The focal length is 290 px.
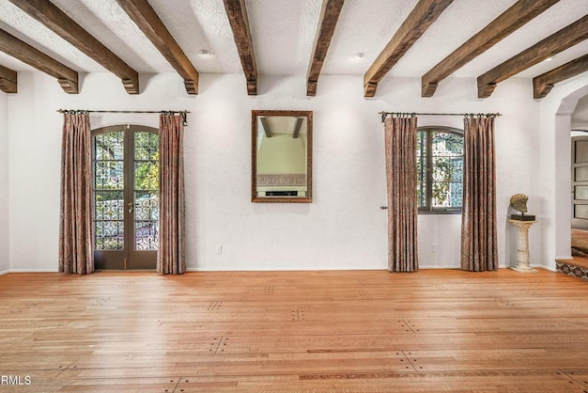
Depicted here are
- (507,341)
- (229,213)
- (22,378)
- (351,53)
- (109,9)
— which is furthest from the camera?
(229,213)

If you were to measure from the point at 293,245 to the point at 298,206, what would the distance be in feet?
2.06

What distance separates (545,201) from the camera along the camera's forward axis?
467 cm

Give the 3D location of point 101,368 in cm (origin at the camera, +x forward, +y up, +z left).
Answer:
(206, -122, 136)

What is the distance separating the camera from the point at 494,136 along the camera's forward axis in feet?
15.1

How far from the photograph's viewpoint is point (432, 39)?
350 cm

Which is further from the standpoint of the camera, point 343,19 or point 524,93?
point 524,93

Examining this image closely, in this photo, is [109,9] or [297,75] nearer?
[109,9]

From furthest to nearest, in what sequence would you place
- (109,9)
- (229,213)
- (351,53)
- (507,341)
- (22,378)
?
(229,213)
(351,53)
(109,9)
(507,341)
(22,378)

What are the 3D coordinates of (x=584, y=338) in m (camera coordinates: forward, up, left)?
(2.49, -1.20, -2.45)

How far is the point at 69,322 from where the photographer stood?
2.75 metres

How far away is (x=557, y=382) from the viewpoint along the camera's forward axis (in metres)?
1.94

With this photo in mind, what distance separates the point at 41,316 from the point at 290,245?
3.03 m

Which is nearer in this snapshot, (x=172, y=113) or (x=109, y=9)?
(x=109, y=9)

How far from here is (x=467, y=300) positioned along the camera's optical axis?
3.34 m

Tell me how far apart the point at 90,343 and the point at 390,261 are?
379 centimetres

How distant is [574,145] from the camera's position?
7.31 m

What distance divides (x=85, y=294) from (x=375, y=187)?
4.16 meters

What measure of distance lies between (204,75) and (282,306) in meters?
3.57

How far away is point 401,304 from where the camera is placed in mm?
3219

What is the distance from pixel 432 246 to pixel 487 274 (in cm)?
81

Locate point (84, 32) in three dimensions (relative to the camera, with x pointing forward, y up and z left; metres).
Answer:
(3.23, 1.82, 2.33)

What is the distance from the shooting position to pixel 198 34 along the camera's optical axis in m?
3.37
